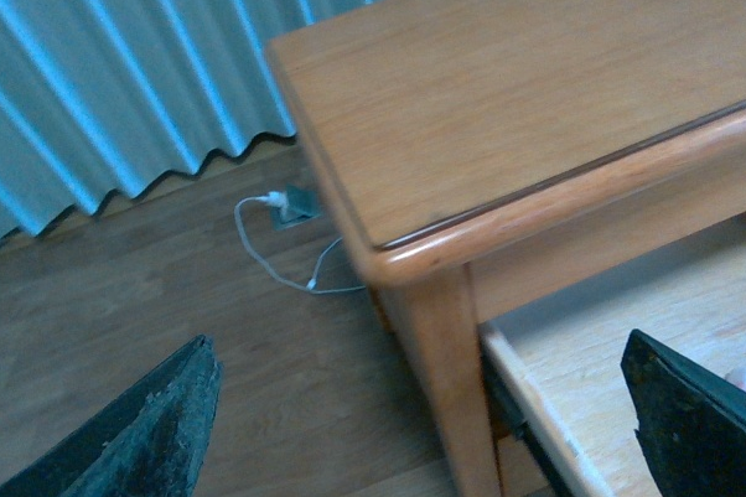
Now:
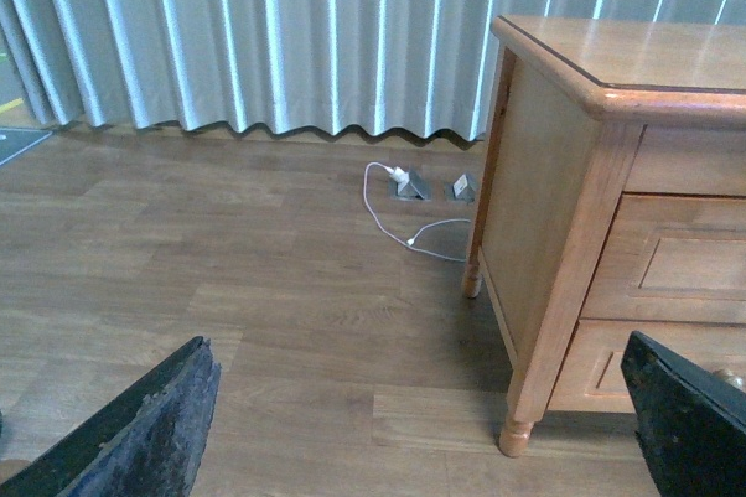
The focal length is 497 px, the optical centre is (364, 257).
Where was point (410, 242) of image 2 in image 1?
[311, 284]
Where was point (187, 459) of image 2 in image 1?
on the gripper
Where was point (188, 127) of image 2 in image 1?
[34, 231]
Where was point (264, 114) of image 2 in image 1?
[111, 181]
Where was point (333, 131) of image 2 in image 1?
[193, 170]
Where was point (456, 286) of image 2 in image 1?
[373, 325]
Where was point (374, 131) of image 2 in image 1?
[236, 151]
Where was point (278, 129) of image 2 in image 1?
[133, 192]
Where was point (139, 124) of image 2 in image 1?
out of view
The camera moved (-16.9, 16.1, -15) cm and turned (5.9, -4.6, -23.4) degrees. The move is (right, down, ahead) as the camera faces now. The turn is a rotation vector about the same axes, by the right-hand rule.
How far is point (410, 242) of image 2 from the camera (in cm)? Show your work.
In image 1: (311, 284)
Lens distortion: small
Corrected for the turn = (311, 284) rotated by (-5.9, 4.6, 23.4) degrees = (333, 319)
Disparity in x = 333 - 410 = -77 px
Pixels from centre = 333 - 364 = -31 px
Depth = (focal length * move right - pixels from centre * move ahead) / disparity = (497 * (-16.9) - (-31) * (-15)) / (-77) = (-8399.3 - 465) / (-77) = -8864.3 / (-77) = 115.1 cm
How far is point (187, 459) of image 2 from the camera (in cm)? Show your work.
In image 1: it moves with the camera, so can't triangulate
Depth by eye: about 8.9 cm
